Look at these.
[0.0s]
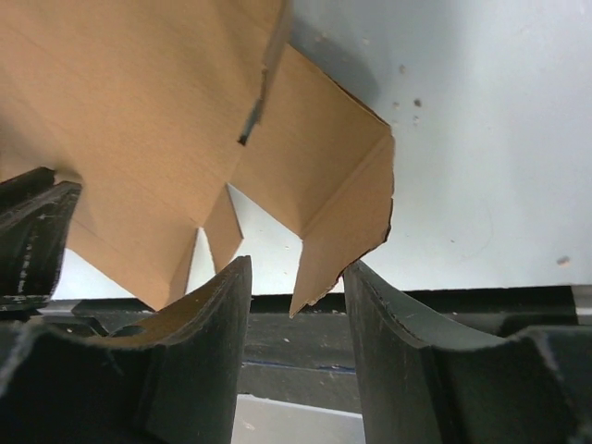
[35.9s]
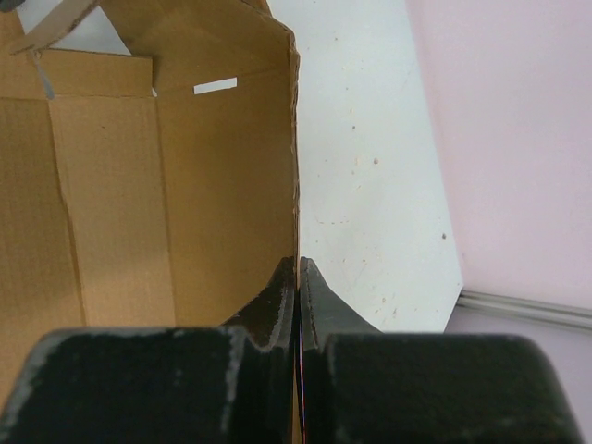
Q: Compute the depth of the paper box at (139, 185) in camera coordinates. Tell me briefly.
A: Close to 21.5 centimetres.
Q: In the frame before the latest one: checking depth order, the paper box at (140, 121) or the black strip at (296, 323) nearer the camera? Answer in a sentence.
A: The paper box is closer to the camera.
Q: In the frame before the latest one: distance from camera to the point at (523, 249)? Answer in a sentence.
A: I'd estimate 16.6 centimetres.
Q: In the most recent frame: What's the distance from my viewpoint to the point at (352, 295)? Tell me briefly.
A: Roughly 41.0 centimetres from the viewpoint.
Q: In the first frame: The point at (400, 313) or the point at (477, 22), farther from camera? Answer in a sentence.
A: I'd go with the point at (477, 22).
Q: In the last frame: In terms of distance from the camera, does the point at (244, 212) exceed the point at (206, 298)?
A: no
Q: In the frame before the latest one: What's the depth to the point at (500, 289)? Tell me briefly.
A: Estimated at 18.5 centimetres.
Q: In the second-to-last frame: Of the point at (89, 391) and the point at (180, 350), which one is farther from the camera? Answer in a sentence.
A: The point at (180, 350) lies farther out.
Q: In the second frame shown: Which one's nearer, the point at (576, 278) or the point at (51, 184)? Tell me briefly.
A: The point at (51, 184), it seems.
